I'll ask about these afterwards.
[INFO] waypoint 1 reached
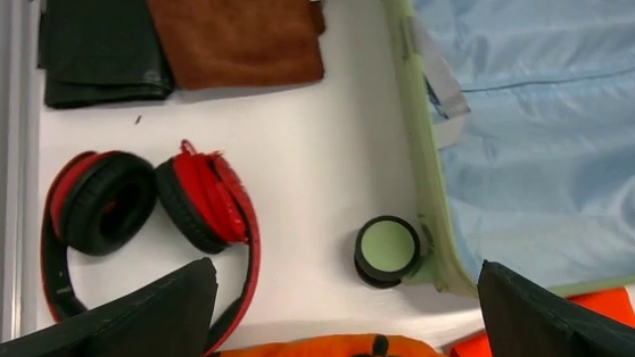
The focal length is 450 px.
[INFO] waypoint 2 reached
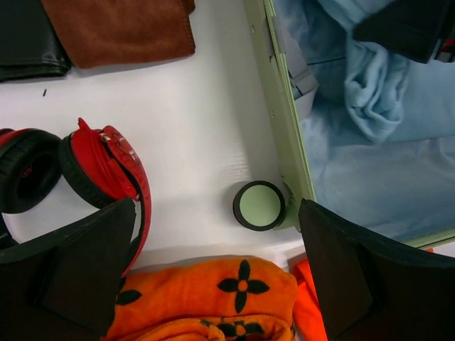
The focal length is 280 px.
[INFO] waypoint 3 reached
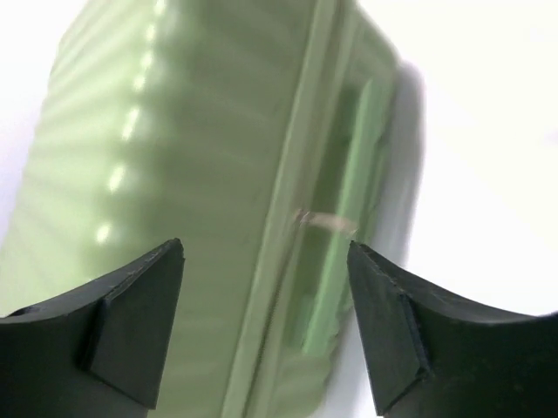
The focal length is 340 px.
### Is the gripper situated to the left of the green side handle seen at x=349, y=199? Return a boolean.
true

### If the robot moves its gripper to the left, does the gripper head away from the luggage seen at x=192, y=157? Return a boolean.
false

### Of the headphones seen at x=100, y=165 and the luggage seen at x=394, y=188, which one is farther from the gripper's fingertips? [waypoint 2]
luggage

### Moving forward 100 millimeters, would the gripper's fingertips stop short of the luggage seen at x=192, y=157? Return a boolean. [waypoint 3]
false

